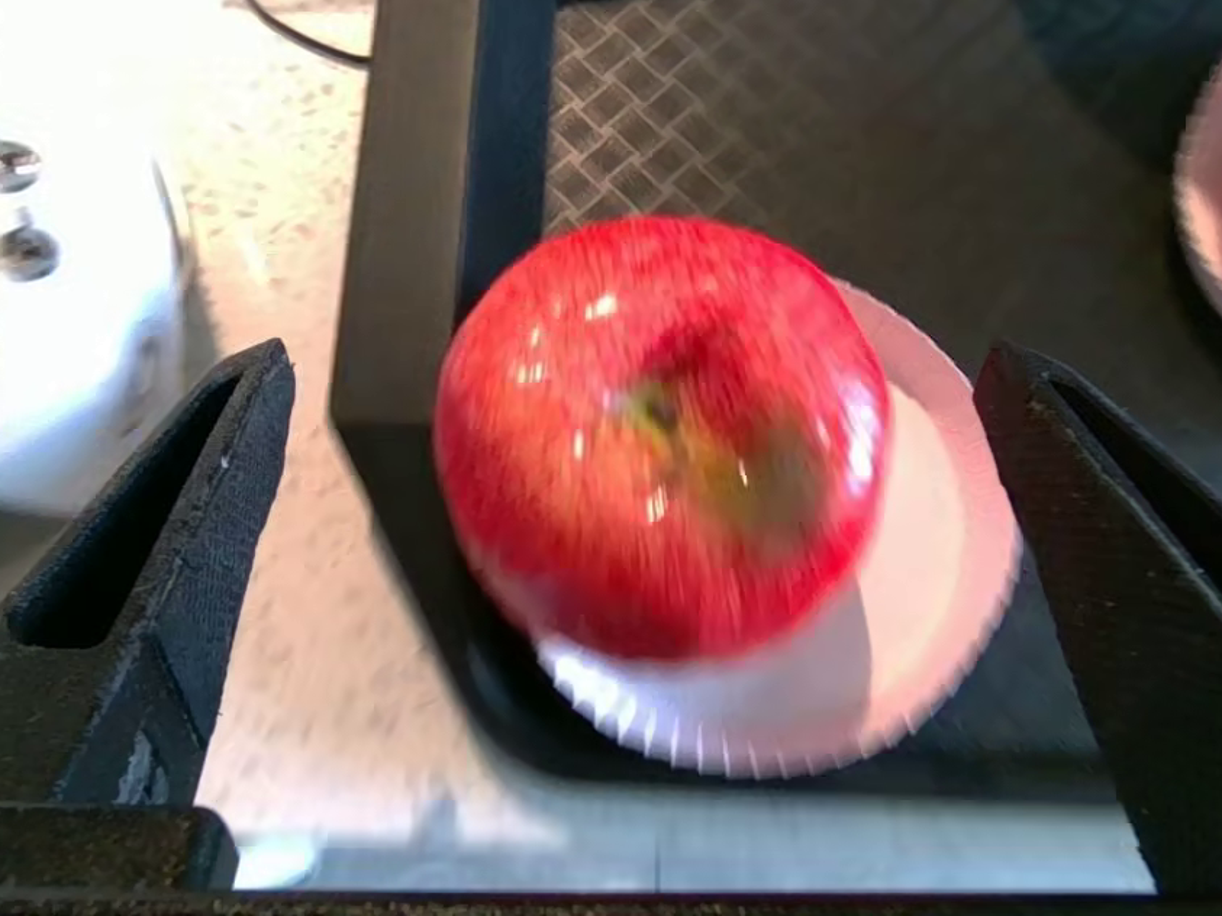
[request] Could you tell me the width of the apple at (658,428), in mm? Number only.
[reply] 74
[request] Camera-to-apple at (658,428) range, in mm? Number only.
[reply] 144
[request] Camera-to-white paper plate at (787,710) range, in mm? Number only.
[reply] 180
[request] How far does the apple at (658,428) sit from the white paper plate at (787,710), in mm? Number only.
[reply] 73
